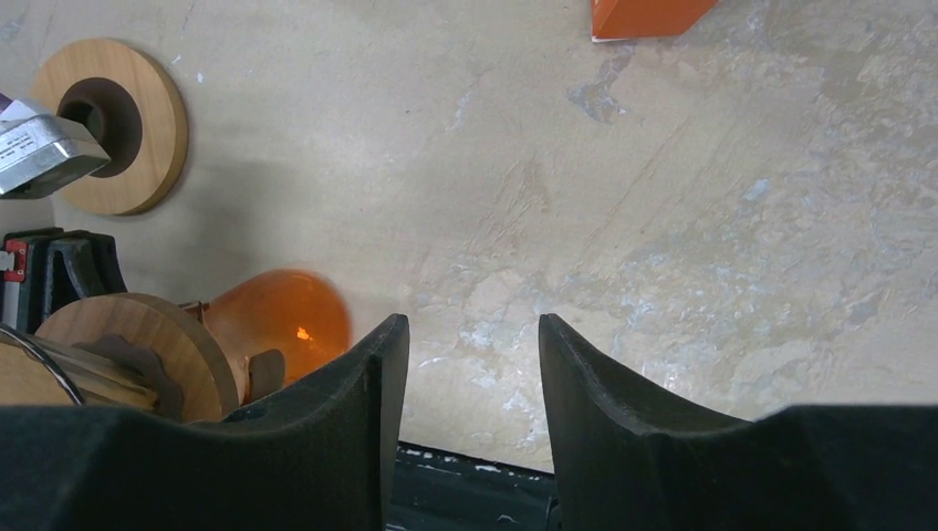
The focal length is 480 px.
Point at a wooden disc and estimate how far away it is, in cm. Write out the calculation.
Location: (154, 325)
Edge pixels: (74, 302), (236, 396)
Span in pixels = √((236 − 74)² + (396 − 302)²) = 187 px
Actual span ≈ 8.0 cm
Distance = focal length × actual span / span in pixels = 480 × 8.0 / 187 = 20.5 cm
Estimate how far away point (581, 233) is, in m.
0.306
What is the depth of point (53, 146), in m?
0.225
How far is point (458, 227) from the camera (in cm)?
31.7
